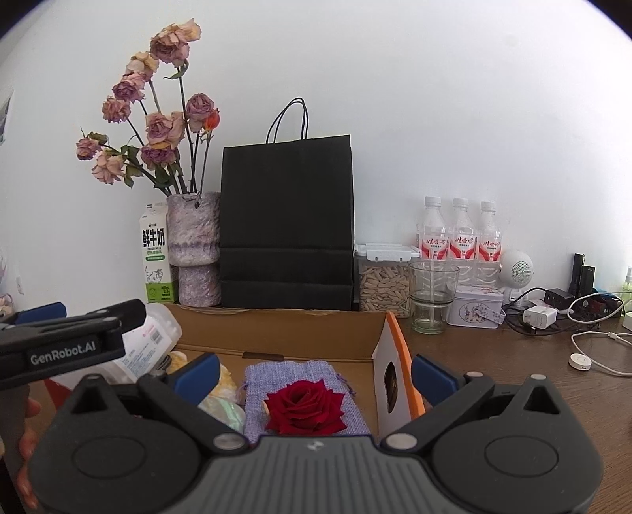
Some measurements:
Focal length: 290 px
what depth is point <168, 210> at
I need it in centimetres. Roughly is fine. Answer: 54 centimetres or so.
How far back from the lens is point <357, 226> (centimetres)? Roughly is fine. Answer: Point <357, 226> sits about 60 centimetres away.
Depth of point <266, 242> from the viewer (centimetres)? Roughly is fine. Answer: 52 centimetres or so.
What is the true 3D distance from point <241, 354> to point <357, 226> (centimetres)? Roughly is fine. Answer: Estimated: 35 centimetres.
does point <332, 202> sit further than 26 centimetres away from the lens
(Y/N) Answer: Y
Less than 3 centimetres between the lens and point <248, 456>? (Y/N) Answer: N
